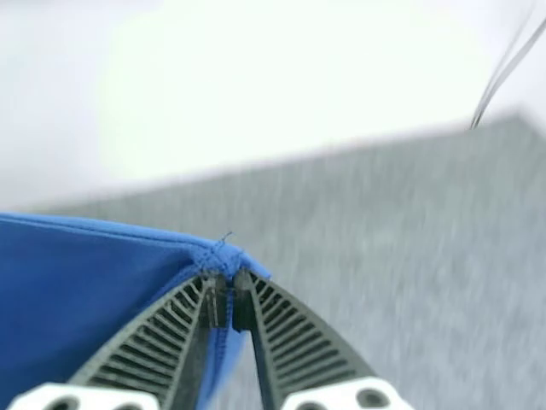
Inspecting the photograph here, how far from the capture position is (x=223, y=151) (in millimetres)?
464

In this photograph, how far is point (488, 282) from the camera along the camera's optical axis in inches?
13.27

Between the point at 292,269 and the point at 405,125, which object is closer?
the point at 292,269

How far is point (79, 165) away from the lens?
17.21 inches

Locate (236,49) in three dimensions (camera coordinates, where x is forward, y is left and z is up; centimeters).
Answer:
(39.6, 3.1, 15.3)

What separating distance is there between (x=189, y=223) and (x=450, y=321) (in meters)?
0.258

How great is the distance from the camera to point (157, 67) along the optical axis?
1.277 ft

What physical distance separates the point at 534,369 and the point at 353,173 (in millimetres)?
244

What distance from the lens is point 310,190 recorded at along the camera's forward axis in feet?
1.414

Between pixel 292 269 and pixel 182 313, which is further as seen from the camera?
pixel 292 269

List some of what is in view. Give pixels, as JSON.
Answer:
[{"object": "blue shirt", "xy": [95, 290]}]

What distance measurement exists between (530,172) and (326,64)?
25.4 cm

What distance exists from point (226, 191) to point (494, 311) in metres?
0.279

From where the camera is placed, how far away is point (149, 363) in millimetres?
85

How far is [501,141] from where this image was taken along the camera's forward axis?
467mm

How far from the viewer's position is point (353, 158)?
1.525 feet

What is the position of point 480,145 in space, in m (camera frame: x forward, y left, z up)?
(0.464, -0.255, 0.065)
